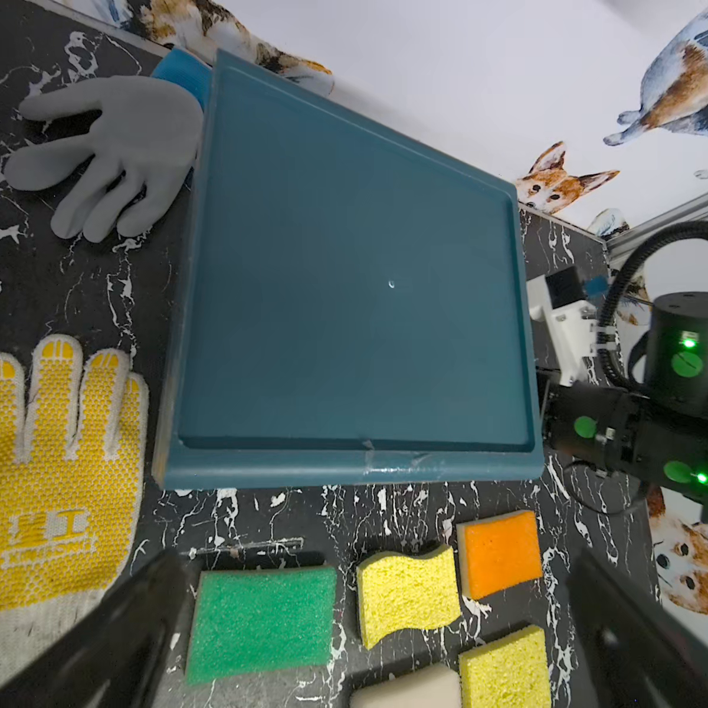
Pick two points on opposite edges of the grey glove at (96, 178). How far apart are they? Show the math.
True size ~ 14.3 cm
Edge pixels: (83, 233), (121, 76)
Size in pixels = sqrt((121 - 83)**2 + (233 - 76)**2) = 162 px
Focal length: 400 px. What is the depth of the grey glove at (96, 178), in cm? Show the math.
Depth = focal length * true size / size in pixels = 400 * 14.3 / 162 = 35.3 cm
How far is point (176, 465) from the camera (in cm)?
13.8
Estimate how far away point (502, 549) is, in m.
0.460
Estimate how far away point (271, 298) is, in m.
0.168
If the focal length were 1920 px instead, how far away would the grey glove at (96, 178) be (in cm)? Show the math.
Depth = focal length * true size / size in pixels = 1920 * 14.3 / 162 = 169.5 cm
